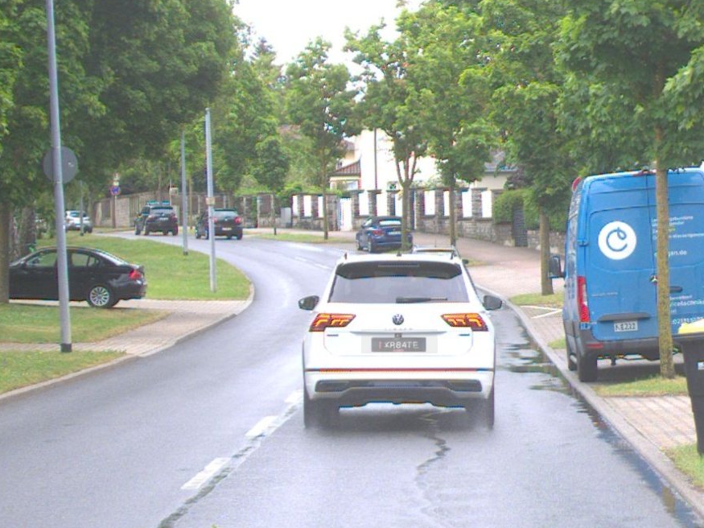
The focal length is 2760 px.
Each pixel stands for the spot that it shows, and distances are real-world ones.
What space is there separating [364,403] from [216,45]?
35879 mm

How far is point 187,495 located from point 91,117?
32.0 meters

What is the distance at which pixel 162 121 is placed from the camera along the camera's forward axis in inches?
2354

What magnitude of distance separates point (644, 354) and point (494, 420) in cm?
1139

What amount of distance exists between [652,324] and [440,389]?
31.0 feet

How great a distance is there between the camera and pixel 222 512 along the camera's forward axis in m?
17.9

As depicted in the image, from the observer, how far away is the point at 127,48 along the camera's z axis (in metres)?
52.6

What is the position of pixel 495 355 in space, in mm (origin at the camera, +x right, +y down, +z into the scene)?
(1300, 819, 24947)

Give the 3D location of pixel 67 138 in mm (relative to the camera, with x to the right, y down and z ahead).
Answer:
(-5275, -2320, 51389)

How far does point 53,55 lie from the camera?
49.8 meters

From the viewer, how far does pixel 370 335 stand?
2491 centimetres

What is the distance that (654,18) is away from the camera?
30.8 m

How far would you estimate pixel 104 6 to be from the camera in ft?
167

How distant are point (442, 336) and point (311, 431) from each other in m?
1.67

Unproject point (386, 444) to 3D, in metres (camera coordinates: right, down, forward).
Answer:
(0.31, 1.62, 24.79)

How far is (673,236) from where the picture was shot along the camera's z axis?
111 ft

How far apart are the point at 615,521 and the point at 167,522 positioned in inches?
110

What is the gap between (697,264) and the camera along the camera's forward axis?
111 ft
